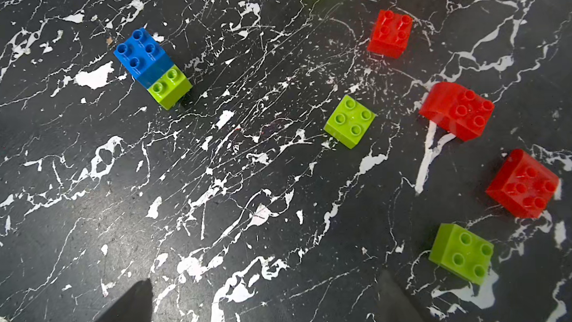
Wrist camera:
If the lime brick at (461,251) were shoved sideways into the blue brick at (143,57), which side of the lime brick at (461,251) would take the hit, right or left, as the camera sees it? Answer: Left
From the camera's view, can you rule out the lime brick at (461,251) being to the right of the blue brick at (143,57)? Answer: No
